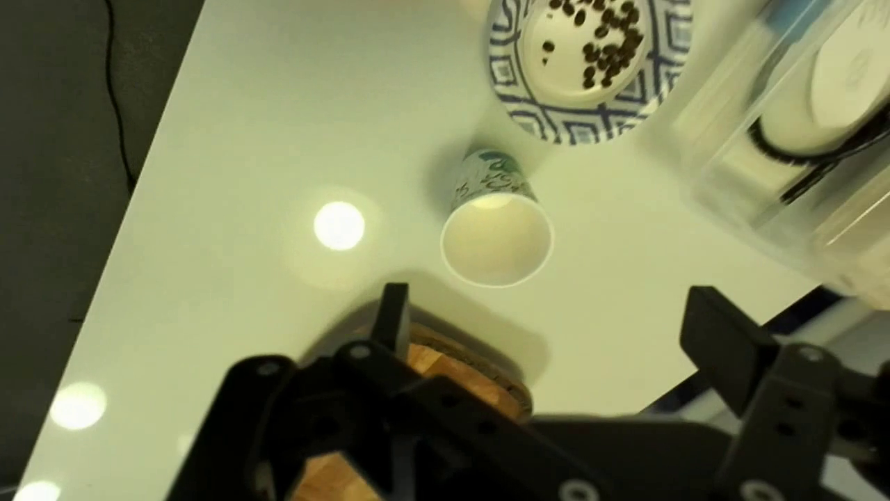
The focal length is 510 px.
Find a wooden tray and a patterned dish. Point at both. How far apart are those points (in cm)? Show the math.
Wooden tray: at (455, 363), depth: about 57.3 cm
Patterned dish: at (584, 129), depth: about 42.7 cm
Gap across the image: about 25.1 cm
Depth gap = 57.3 - 42.7 = 14.6 cm
Total distance = sqrt(gap across the image^2 + depth gap^2) = sqrt(25.1^2 + 14.6^2) = 29.0 cm
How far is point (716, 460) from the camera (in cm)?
8.5
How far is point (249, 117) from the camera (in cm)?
45.5
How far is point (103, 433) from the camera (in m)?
0.73
